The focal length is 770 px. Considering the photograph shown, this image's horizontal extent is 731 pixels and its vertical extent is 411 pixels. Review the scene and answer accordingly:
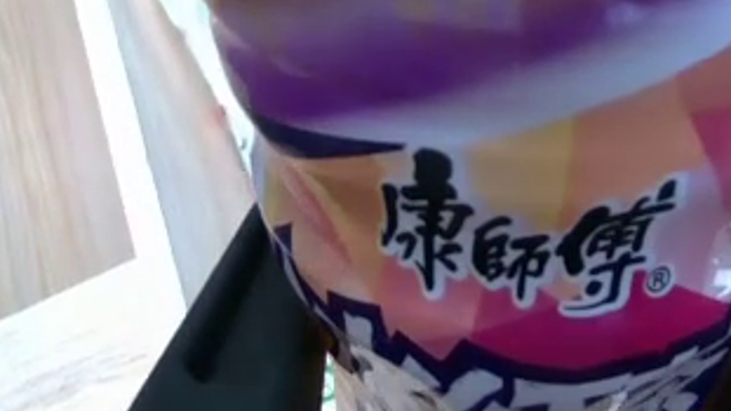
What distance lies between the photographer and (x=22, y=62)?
113.7cm

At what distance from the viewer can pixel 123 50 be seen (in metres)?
0.412

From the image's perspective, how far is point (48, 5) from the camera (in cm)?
114.0

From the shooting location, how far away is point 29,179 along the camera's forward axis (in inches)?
42.65

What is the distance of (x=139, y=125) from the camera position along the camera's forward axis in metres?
0.390

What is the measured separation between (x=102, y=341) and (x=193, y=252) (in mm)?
56

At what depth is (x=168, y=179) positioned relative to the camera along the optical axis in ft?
1.282

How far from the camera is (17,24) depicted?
115.6cm

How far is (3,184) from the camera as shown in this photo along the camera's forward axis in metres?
1.098

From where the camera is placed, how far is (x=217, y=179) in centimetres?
43.8

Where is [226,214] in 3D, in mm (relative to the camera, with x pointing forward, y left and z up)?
(429, 73, -5)

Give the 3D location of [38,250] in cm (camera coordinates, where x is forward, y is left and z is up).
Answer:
(105.0, 41.7, -5.8)

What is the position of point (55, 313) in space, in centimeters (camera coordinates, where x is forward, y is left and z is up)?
(37.8, 14.2, -5.0)
